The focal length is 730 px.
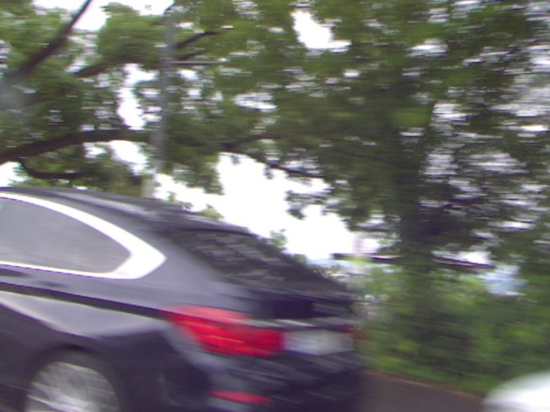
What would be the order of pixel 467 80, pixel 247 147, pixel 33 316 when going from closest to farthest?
1. pixel 33 316
2. pixel 467 80
3. pixel 247 147

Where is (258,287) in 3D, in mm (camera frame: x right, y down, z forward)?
(-80, 425, 3984)

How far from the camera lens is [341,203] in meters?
19.3

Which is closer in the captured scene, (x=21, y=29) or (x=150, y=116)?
(x=150, y=116)

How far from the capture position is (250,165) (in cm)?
1688

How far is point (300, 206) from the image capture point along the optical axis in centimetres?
1818

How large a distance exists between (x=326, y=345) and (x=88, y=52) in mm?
15682

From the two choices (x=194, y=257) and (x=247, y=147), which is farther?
(x=247, y=147)

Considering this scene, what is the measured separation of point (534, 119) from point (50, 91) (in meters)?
9.66

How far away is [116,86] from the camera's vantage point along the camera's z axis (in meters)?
19.3

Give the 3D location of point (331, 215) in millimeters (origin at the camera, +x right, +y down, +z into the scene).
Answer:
(1501, 253, 19036)

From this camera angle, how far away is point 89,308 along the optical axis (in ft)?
13.5

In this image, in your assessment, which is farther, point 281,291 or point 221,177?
point 221,177

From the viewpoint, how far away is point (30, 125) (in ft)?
55.0

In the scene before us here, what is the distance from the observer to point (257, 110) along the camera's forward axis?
382 inches

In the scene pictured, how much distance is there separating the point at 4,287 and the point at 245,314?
1.59m

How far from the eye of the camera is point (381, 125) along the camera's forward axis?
26.9ft

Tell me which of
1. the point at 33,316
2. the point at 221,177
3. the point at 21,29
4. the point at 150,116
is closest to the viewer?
the point at 33,316

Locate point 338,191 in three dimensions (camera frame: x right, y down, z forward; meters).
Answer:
(1.69, -0.37, 19.03)

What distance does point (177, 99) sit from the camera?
15.0 metres

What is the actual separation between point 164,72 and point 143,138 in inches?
127

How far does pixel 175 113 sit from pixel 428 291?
8.01m

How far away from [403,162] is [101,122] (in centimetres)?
1052
